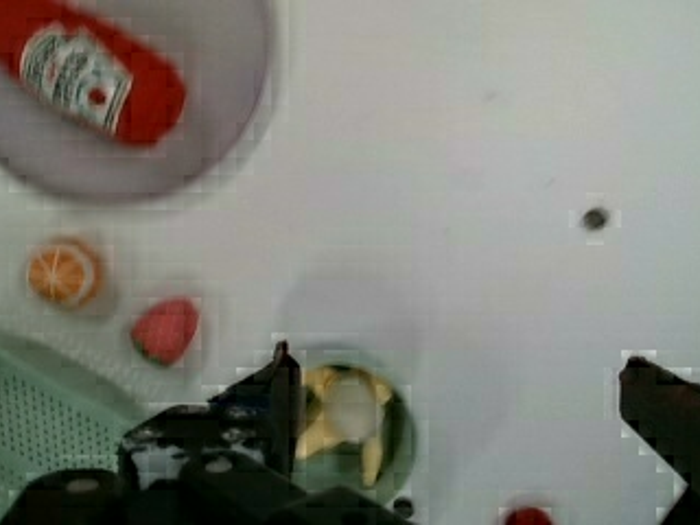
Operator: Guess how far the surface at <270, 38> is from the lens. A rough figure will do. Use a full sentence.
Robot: The camera sees the surface at <270, 38> at a depth of 21 inches.
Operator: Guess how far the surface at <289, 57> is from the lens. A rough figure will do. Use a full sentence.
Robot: Relative to the camera, the surface at <289, 57> sits at a depth of 21 inches.
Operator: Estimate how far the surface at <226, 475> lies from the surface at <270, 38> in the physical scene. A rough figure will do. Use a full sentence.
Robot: The Euclidean distance from the surface at <270, 38> to the surface at <226, 475> measures 19 inches.
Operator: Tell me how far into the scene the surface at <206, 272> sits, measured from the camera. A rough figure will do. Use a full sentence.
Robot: From where the picture was taken, the surface at <206, 272> is about 21 inches away.
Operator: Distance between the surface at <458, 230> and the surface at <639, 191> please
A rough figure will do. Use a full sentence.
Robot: In the real scene, the surface at <458, 230> and the surface at <639, 191> are separated by 6 inches, point to point.
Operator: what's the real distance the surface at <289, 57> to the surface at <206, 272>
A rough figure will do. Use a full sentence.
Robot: As the crow flies, the surface at <289, 57> to the surface at <206, 272> is 7 inches.
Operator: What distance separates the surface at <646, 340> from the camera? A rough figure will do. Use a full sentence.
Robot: The camera's distance to the surface at <646, 340> comes out to 21 inches.
